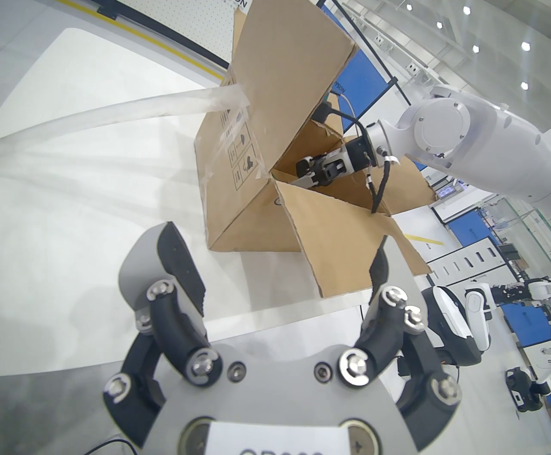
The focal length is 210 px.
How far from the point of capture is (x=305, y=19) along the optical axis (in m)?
0.168

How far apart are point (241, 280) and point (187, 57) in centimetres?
238.2

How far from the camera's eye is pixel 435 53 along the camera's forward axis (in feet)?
17.481

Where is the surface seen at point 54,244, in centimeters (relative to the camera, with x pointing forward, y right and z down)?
(19.6, -23.3, 1.7)

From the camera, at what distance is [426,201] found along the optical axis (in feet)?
1.374

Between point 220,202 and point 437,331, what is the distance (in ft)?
7.445

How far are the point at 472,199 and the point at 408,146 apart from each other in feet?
24.561

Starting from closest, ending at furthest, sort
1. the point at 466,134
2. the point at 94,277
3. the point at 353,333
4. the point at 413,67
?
the point at 94,277, the point at 466,134, the point at 353,333, the point at 413,67

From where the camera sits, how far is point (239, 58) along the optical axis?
0.876ft

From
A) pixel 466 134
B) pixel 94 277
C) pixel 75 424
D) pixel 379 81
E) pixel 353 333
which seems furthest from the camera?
pixel 379 81

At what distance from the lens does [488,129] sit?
25.3cm

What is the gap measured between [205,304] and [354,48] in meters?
0.293

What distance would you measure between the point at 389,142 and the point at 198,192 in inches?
12.44

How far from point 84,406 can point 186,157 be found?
351 mm

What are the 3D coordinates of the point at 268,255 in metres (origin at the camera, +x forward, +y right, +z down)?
(0.372, -0.022, 0.050)

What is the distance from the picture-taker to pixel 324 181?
1.180 ft

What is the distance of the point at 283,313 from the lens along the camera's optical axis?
0.327 meters

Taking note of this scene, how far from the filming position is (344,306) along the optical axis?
1.418 ft

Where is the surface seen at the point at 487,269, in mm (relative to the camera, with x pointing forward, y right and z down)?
(2258, 2415, 498)

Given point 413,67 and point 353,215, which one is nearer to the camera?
point 353,215

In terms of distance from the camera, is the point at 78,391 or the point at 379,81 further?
the point at 379,81

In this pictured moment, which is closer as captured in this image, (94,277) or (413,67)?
(94,277)

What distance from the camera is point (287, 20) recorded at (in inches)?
7.37
